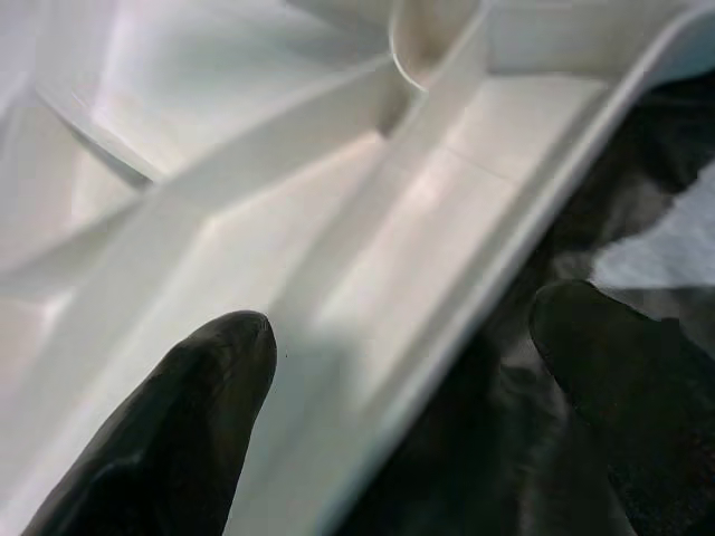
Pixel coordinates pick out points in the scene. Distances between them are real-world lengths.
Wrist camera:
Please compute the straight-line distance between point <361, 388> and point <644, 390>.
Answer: 6.6 centimetres
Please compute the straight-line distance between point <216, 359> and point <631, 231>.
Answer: 12.0 centimetres
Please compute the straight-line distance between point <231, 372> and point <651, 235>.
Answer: 12.1 centimetres
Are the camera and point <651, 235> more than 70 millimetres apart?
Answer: yes
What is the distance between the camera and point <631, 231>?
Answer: 13.2 centimetres
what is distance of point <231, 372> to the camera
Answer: 7.6 centimetres
